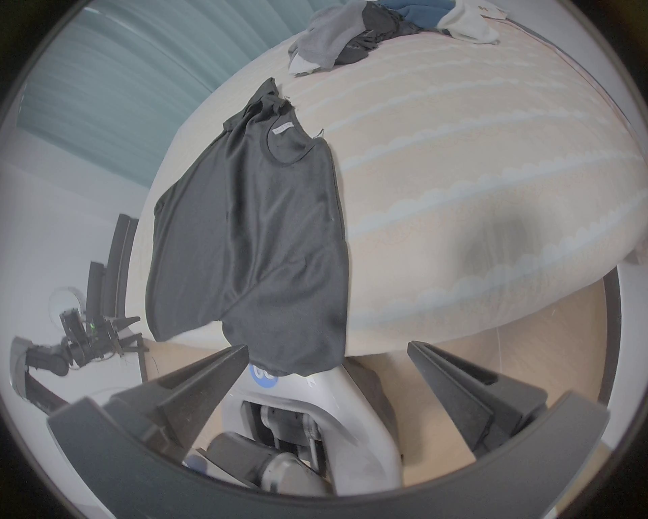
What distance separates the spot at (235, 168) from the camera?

24.5cm

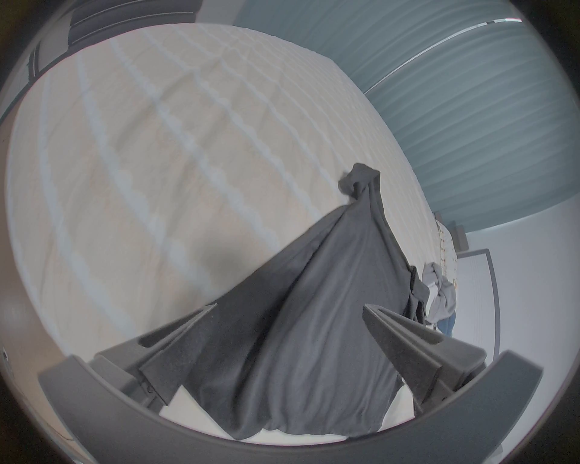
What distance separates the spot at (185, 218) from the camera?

11.9cm

